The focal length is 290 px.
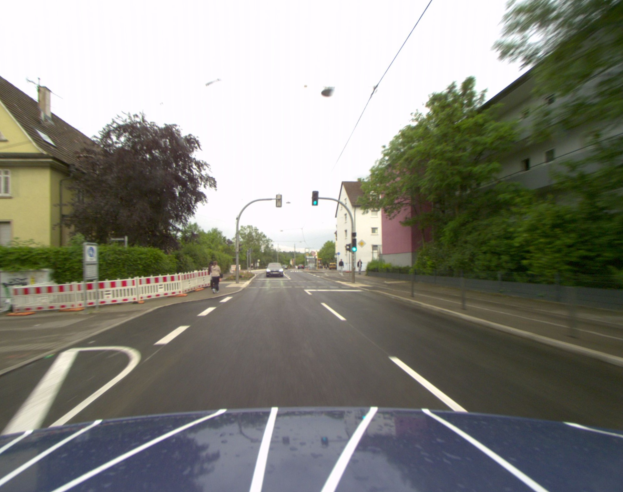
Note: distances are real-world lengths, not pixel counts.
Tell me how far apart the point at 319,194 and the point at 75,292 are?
15250mm

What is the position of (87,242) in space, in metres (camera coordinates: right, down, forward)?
(-12.72, -0.20, 15.13)

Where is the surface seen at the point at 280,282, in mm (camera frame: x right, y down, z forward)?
(-2437, 2765, 21877)

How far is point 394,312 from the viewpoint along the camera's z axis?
972 cm

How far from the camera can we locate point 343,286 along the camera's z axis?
61.3 feet

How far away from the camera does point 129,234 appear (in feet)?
46.6

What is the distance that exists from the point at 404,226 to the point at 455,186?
8254 mm

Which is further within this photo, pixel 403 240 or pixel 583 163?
pixel 403 240

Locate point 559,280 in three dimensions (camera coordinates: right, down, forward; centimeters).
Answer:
(845, 125, 1135)

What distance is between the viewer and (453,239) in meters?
17.5

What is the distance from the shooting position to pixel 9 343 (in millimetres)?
6185

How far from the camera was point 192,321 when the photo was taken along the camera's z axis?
7971 millimetres

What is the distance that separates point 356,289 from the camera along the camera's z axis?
16925 millimetres

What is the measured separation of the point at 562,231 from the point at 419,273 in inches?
391

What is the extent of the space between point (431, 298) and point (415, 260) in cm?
907

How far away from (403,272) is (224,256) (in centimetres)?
1968

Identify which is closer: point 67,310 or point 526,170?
point 67,310

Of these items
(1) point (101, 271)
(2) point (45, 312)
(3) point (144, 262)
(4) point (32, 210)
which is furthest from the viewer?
(4) point (32, 210)

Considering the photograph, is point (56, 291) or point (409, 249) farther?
point (409, 249)

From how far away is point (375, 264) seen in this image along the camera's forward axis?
29459mm

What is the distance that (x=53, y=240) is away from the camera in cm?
1577

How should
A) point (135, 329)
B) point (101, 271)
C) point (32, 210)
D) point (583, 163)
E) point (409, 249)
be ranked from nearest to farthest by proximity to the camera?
1. point (135, 329)
2. point (583, 163)
3. point (101, 271)
4. point (32, 210)
5. point (409, 249)

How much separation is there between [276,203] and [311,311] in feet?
41.9
